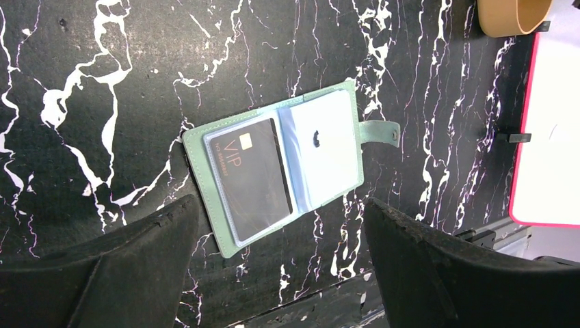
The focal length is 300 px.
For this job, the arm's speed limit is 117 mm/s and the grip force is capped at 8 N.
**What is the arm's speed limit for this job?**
The arm's speed limit is 117 mm/s.

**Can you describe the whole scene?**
An open pale green card holder lies on a black marble-patterned surface with white veins, with a dark card on one side and a white card on the other. Two dark gripper fingers reach in from the bottom of the view. At the upper right are part of a tan object and a white panel with a pinkish-red edge.

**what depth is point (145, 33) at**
Approximately 17.4 cm.

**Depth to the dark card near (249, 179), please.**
Approximately 22.4 cm.

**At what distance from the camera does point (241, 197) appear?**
Approximately 22.2 cm.

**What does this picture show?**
It shows an open pale green card holder with cards in it on a black marble-patterned surface, with two dark gripper fingers in front of it.

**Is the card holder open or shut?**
The card holder is lying open.

